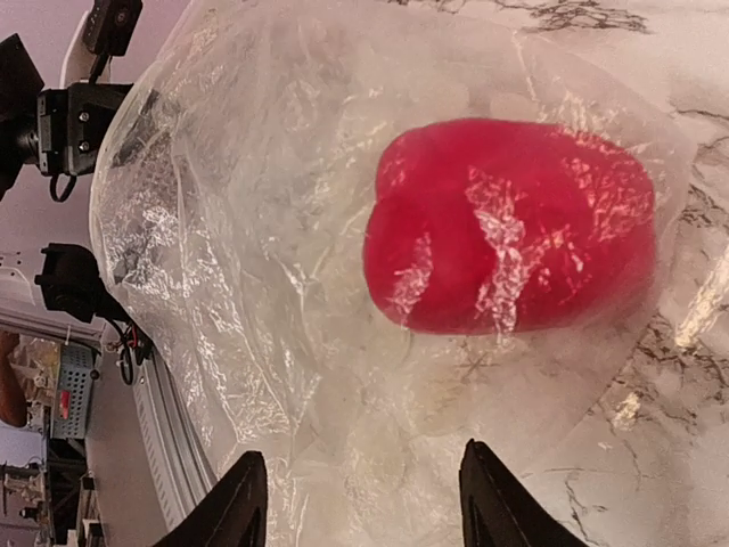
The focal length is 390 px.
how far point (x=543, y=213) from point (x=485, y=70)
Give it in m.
0.139 meters
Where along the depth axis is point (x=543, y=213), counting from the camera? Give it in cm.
8.5 centimeters
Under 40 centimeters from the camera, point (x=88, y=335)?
Nope
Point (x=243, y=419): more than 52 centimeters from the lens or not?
Nope
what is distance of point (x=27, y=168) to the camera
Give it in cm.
49.1 centimeters
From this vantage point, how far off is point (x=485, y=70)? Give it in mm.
184 millimeters
